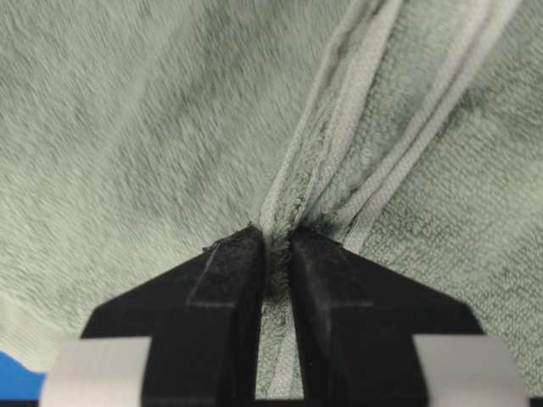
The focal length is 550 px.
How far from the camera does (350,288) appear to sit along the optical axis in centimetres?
9.6

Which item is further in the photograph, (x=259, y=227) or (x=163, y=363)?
(x=259, y=227)

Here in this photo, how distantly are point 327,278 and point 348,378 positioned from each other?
25 millimetres

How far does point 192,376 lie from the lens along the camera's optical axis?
7.7cm

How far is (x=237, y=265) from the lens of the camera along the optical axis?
0.108m

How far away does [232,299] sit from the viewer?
0.294ft

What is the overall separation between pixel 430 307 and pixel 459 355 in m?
0.010

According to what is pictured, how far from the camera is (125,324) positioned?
8.0 cm

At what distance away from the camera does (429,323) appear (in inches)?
3.25

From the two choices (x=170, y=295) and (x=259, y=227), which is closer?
(x=170, y=295)

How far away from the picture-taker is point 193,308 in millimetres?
86

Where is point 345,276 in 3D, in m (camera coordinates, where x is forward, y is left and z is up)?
(0.103, -0.014, -0.012)

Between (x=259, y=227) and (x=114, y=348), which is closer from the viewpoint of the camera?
(x=114, y=348)

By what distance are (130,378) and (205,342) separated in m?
0.011

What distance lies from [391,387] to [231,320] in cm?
2.5

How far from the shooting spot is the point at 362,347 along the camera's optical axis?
0.079 m

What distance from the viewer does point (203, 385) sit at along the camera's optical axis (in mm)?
76

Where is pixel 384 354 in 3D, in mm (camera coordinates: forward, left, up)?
(79, -17, -20)

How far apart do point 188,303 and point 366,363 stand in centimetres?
2.9

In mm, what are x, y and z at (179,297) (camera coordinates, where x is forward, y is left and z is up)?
(90, 14, -14)
